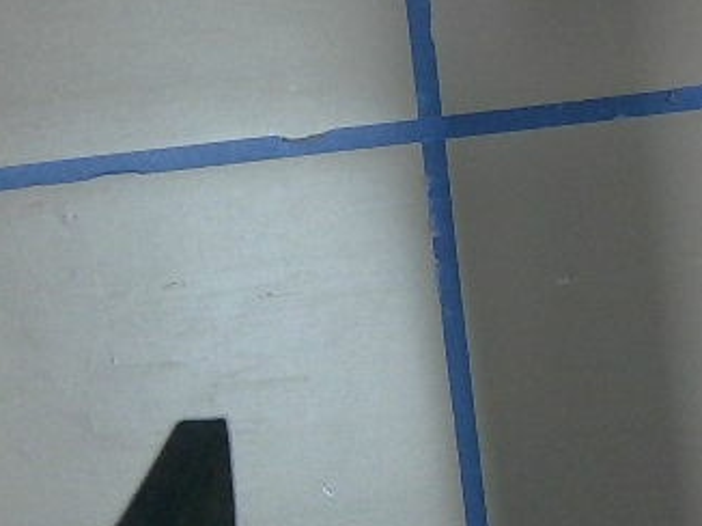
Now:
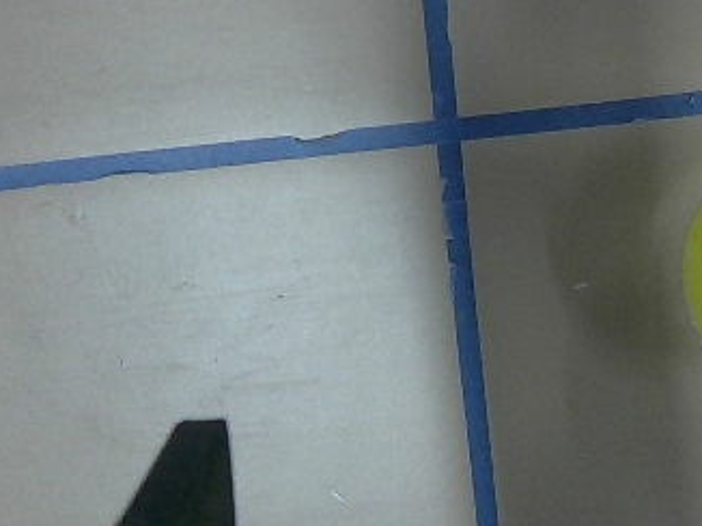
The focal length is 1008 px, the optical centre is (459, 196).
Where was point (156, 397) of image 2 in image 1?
[147, 396]
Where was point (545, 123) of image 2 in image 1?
[528, 122]
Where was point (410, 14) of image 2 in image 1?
[394, 15]
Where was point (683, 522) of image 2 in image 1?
[670, 516]
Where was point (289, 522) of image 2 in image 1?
[280, 519]
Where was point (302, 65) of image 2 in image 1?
[289, 66]
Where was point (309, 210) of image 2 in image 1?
[296, 209]
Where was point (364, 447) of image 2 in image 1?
[354, 443]
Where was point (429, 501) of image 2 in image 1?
[418, 496]
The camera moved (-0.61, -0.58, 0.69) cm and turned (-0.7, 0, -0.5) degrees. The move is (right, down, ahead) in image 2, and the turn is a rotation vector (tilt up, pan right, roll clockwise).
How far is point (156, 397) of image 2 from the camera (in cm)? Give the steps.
In image 1: (147, 396)
Lens distortion: small
With the camera's turn undone = (147, 396) rotated by (0.7, 0, 0.5) degrees = (146, 381)
Shift in y = 381 - 397 = -16 px
Pixels from centre = 381 - 196 = 185 px
Depth = (focal length * move down - pixels from centre * move ahead) / shift = (1008 * (-0.58) - 185 * 0.69) / (-16) = (-584.64 - 127.65) / (-16) = -712.29 / (-16) = 44.5 cm
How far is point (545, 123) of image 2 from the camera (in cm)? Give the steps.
In image 1: (528, 122)
Lens distortion: small
With the camera's turn undone = (528, 122) rotated by (0.7, 0, 0.5) degrees = (529, 110)
Shift in x = 529 - 545 = -16 px
Pixels from centre = 529 - 459 = 70 px
Depth = (focal length * move right - pixels from centre * move ahead) / shift = (1008 * (-0.61) - 70 * 0.69) / (-16) = (-614.88 - 48.3) / (-16) = -663.18 / (-16) = 41.4 cm
